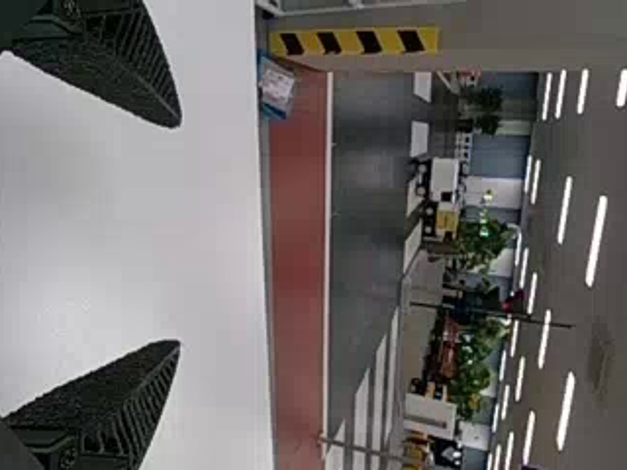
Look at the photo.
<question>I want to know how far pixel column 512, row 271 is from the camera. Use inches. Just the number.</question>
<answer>435.4</answer>
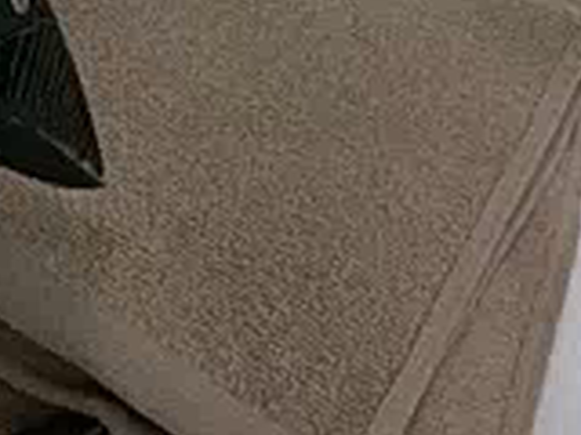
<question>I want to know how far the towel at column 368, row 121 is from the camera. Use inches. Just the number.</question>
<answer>9.7</answer>
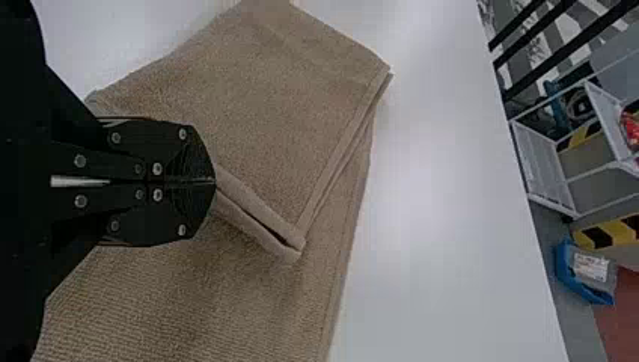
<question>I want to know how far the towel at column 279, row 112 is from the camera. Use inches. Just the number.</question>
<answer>11.0</answer>
